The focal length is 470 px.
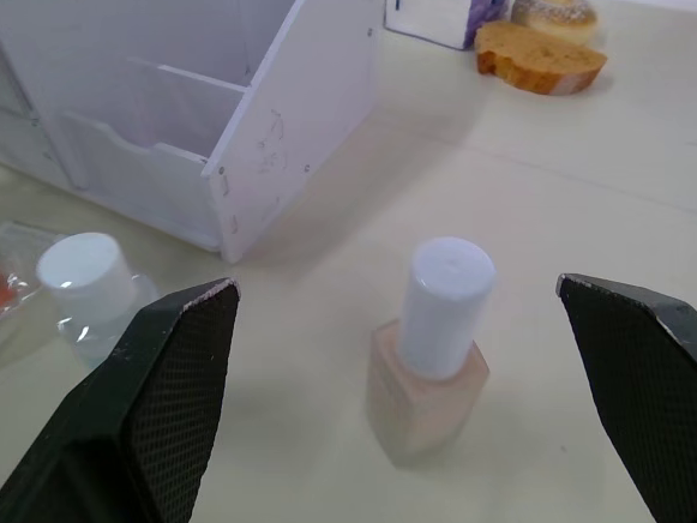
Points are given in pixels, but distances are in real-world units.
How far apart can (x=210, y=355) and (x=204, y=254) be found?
0.206 meters

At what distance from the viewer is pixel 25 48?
0.234 meters

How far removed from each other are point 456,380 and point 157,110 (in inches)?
10.04

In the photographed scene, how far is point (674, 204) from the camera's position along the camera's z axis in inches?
12.36

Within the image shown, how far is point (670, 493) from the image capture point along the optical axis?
68mm

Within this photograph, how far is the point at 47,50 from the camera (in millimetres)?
243

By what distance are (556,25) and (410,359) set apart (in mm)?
434

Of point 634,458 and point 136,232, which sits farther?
point 136,232

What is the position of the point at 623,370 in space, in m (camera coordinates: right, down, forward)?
(0.047, 0.018, 0.079)

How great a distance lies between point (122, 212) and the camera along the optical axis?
29.3 cm

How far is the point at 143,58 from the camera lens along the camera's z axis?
0.298 metres

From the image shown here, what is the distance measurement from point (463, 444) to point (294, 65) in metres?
0.207

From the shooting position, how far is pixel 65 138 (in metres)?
0.273

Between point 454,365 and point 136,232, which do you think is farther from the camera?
point 136,232

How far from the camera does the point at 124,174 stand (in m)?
0.271

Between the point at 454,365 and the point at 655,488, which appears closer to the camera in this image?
the point at 655,488

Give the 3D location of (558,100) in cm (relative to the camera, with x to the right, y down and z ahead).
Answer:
(18.5, -14.2, 40.6)

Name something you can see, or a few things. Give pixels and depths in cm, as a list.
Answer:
- beige bottle [432, 347]: 14.3 cm
